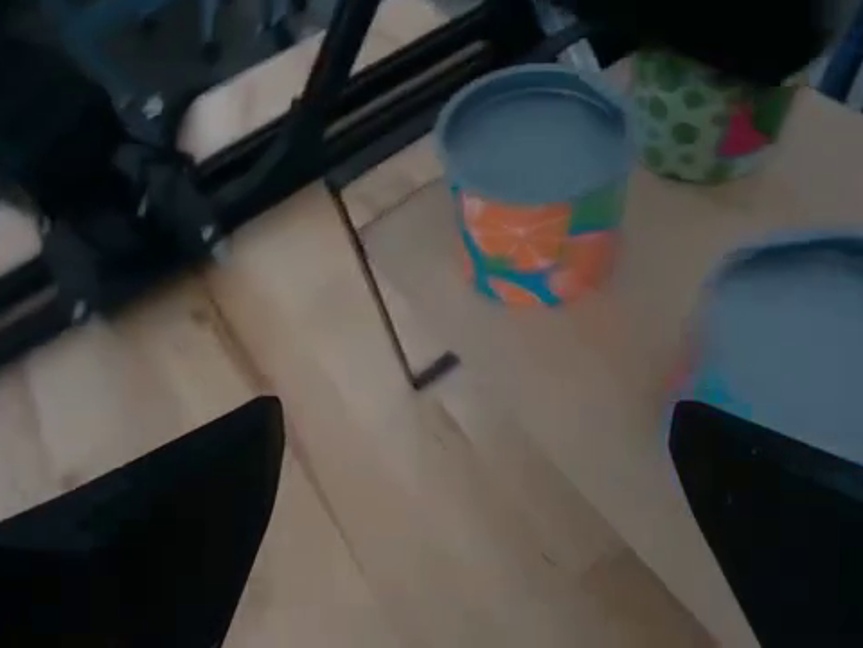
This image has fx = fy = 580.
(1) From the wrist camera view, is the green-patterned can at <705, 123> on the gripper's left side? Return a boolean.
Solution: false
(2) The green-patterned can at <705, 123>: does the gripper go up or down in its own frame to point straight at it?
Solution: up
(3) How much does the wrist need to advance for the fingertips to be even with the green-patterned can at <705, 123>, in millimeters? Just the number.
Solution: 120
